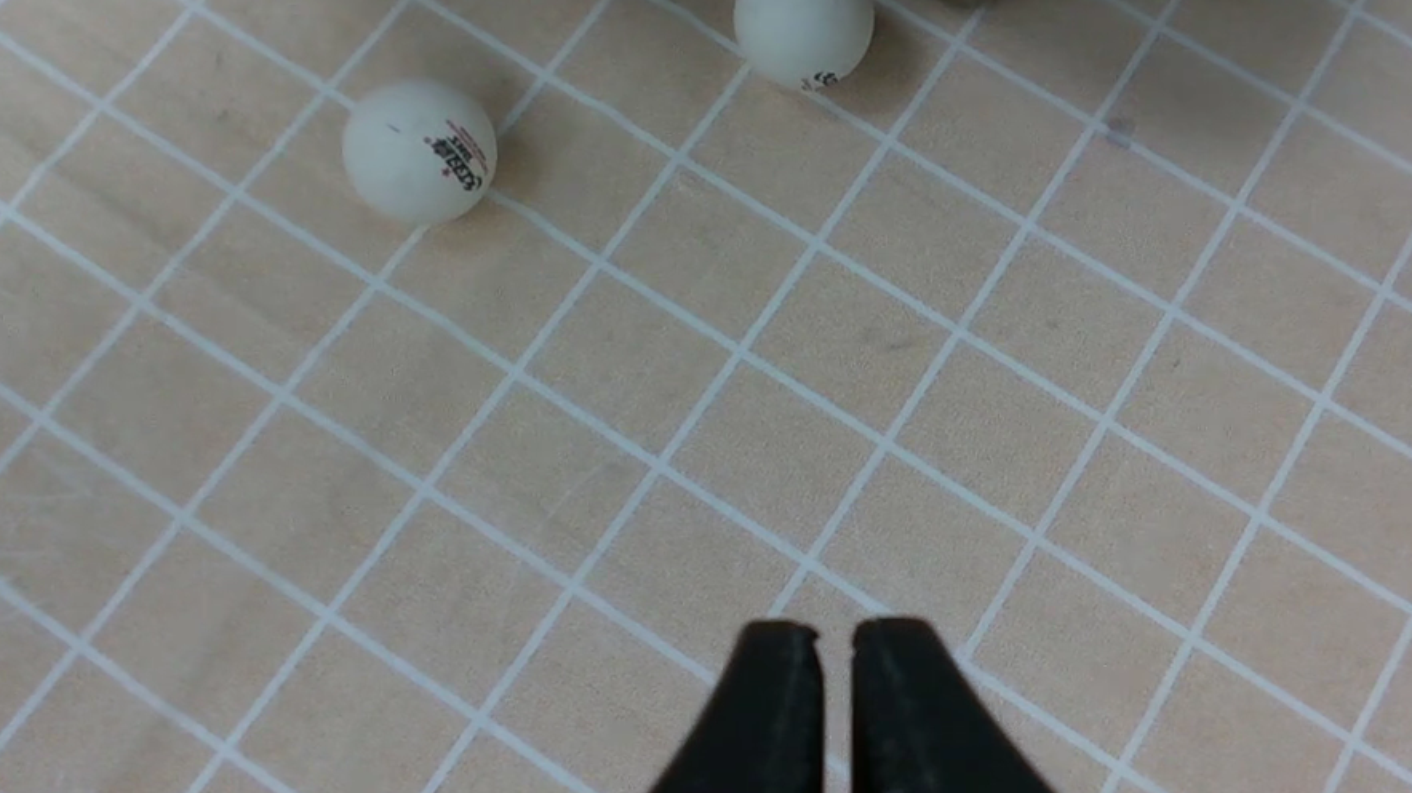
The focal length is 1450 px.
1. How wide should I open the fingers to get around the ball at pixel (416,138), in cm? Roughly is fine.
4 centimeters
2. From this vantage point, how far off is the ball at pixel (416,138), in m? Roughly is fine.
0.38 meters
